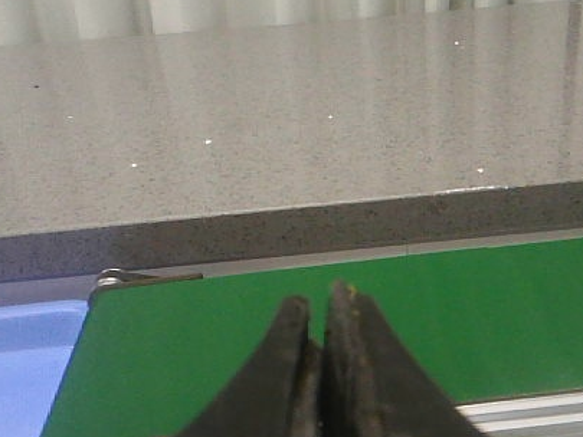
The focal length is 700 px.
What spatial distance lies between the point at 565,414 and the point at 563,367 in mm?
25

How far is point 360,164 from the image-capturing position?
1.957 feet

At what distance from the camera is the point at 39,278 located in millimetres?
561

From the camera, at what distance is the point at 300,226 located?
545 millimetres

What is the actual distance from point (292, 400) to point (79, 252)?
0.493 metres

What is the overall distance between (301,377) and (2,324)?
525mm

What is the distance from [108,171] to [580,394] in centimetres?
43.1

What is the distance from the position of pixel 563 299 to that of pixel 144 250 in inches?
12.05

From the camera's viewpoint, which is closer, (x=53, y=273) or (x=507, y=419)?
(x=507, y=419)

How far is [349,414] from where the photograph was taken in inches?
3.78

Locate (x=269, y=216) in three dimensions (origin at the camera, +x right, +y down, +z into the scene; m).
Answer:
(-0.016, -0.002, 0.541)

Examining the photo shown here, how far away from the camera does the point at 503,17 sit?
1050 mm

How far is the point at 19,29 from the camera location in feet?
3.649

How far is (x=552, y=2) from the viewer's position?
1.118 meters

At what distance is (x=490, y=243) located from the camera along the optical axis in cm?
54.9

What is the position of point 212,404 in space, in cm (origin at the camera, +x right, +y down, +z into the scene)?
(-0.9, 2.2, 8.4)

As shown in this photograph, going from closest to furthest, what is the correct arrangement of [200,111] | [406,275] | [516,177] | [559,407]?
[559,407], [406,275], [516,177], [200,111]

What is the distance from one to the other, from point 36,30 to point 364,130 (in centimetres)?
69.4

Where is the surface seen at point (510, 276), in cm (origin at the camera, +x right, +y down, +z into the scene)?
(14.7, 3.9, 46.9)

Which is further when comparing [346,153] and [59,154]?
[59,154]

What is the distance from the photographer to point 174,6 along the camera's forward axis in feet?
3.618

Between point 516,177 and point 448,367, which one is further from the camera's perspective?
point 516,177

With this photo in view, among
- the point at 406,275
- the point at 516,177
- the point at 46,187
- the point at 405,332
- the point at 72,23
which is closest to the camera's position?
the point at 405,332
